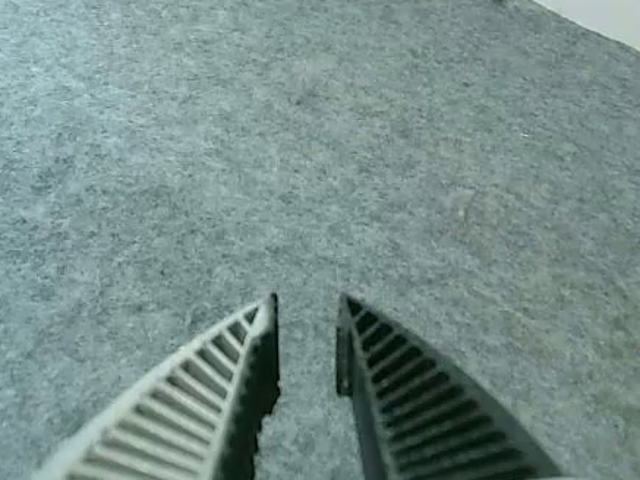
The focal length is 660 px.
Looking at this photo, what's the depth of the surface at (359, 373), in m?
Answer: 0.114 m
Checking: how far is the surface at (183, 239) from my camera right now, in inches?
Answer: 10.8 in
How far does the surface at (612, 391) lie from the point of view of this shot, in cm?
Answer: 25.9 cm
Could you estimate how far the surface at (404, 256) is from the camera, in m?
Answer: 0.288 m
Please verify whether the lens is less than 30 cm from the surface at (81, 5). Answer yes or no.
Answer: No
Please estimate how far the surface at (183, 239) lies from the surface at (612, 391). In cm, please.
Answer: 18.2 cm
